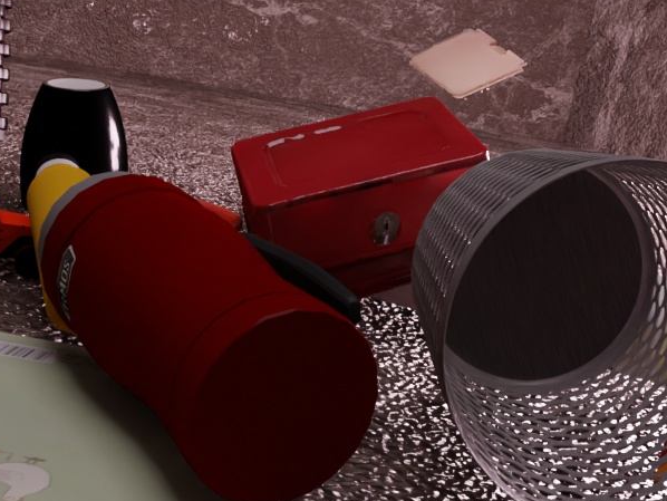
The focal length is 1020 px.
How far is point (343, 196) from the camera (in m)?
0.638
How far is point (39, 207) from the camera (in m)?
0.568
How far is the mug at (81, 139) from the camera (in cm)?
84.2
